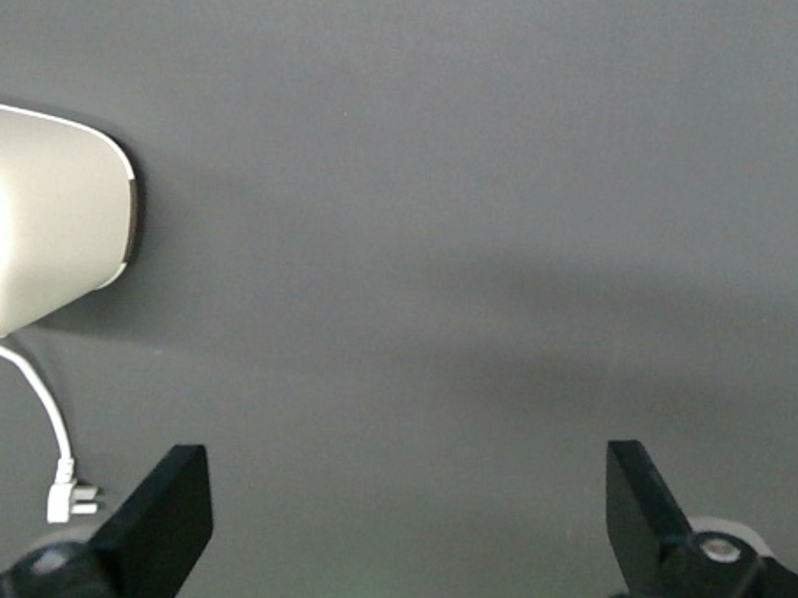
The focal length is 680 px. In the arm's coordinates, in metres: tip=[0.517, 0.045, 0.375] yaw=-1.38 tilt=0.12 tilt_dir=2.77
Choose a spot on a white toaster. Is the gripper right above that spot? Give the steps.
White toaster: pixel (2, 222)
Spot straight below the gripper: (472, 214)
Gap right in the image: about -0.270 m
Gap up in the image: about 0.026 m
Image right, in the arm's axes = (cos(yaw), sin(yaw)) = (cos(-1.38), sin(-1.38)) = (0.190, -0.982)
Image up, in the arm's axes = (-sin(yaw), cos(yaw)) = (0.982, 0.190)
Move = gap right * image right + gap up * image up = -0.270 * (0.190, -0.982) + 0.026 * (0.982, 0.190) = (-0.026, 0.270) m
New position = tip + move = (0.517, 0.045) + (-0.026, 0.270) = (0.491, 0.315) m
Distance to move = sqrt((-0.026)^2 + 0.270^2) = 0.271 m
Lined up (within 0.02 m)? 0.271 >= 0.02, so no
